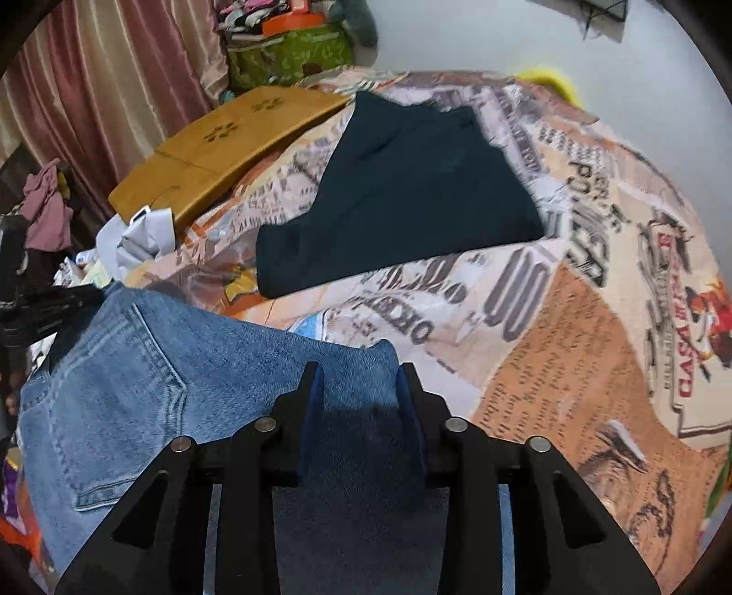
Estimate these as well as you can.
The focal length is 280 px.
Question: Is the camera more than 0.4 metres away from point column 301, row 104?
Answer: Yes

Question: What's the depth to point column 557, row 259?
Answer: 0.154 metres from the camera.

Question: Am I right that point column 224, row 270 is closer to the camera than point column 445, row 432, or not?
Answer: No

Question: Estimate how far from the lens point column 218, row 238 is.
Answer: The depth is 0.287 metres.

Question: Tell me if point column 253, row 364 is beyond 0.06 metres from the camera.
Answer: Yes

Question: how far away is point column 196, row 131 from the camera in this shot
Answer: Around 0.497 metres.

